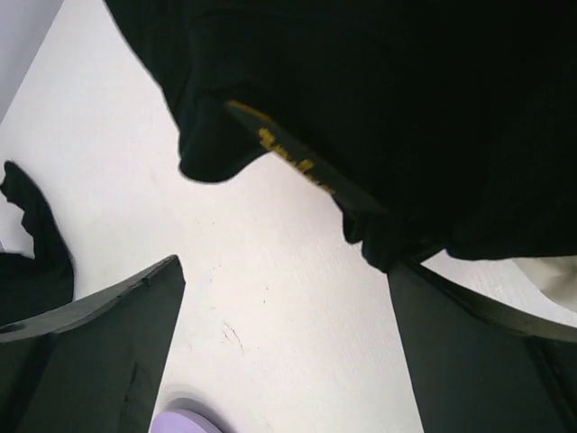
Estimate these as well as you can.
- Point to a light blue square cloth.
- I don't see any light blue square cloth in this image.
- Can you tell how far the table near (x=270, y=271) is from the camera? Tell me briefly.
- It's roughly 353 millimetres from the lens.
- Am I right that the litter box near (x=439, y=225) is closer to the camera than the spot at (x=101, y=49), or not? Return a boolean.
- This photo doesn't show any litter box.
